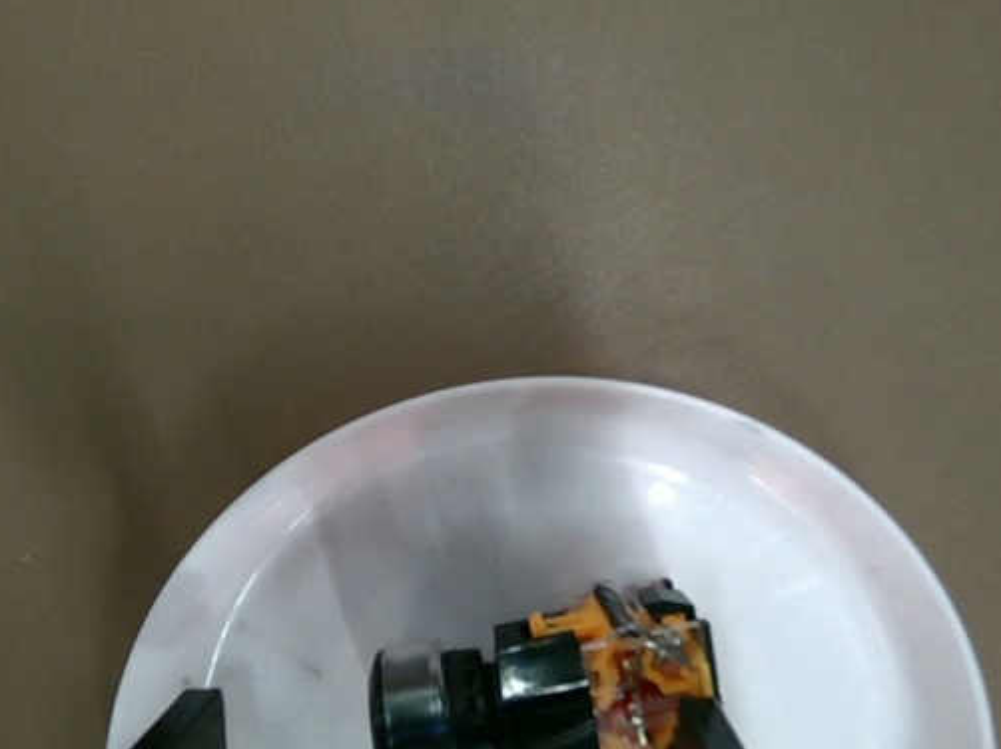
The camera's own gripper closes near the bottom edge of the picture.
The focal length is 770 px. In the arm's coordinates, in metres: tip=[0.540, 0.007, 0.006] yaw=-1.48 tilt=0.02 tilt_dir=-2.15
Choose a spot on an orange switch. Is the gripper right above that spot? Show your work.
Orange switch: at (595, 720)
Spot straight below the gripper: (458, 714)
Error right in the image ≈ 0.026 m
Error up in the image ≈ 0.009 m
Image right, in the arm's axes = (cos(yaw), sin(yaw)) = (cos(-1.48), sin(-1.48)) = (0.091, -0.996)
Image up, in the arm's axes = (-sin(yaw), cos(yaw)) = (0.996, 0.091)
Move = error right × image right + error up × image up = 0.026 × (0.091, -0.996) + 0.009 × (0.996, 0.091) = (0.011, -0.025) m
Goal = tip + move = (0.540, 0.007) + (0.011, -0.025) = (0.551, -0.018) m
Distance to move = √(0.011² + (-0.025)²) = 0.027 m
Lined up (within 0.02 m)? 0.027 ≥ 0.02, so no
